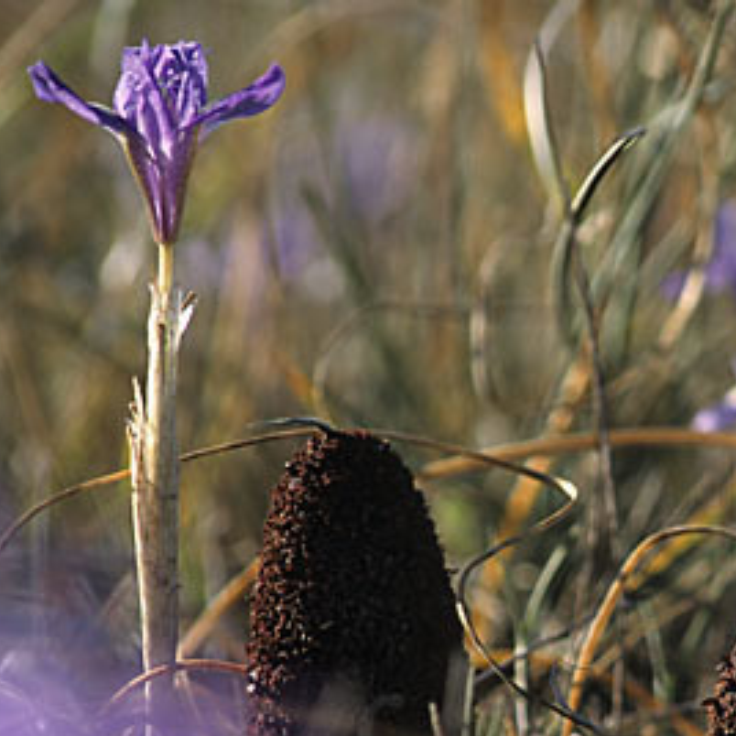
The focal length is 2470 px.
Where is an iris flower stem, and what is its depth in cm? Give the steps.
Position in the image: (157, 484)
Opposite edges: (152, 720), (163, 243)
Span in pixels = √((163 − 152)² + (720 − 243)²) = 477 px
Physical span ≈ 6.1 cm
Distance = focal length × physical span / span in pixels = 2470 × 6.1 / 477 = 31.6 cm
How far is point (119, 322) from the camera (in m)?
0.58
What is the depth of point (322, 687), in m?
0.31
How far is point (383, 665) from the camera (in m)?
0.31
